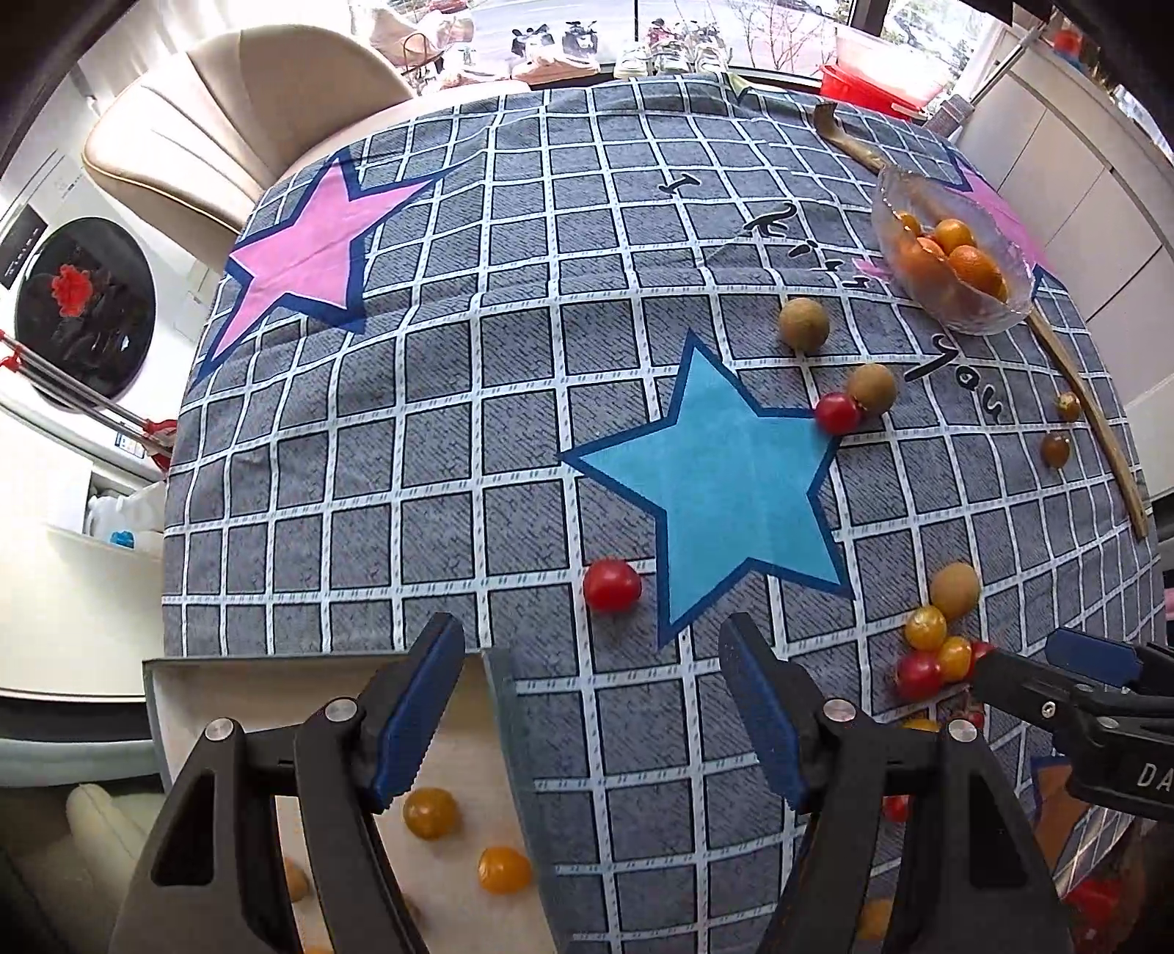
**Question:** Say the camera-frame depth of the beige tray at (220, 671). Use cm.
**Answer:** About 16.7 cm.

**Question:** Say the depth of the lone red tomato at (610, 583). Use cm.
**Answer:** About 16.1 cm.

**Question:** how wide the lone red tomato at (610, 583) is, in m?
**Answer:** Around 0.022 m, I'd say.

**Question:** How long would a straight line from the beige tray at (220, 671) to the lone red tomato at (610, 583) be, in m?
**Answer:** ~0.213 m

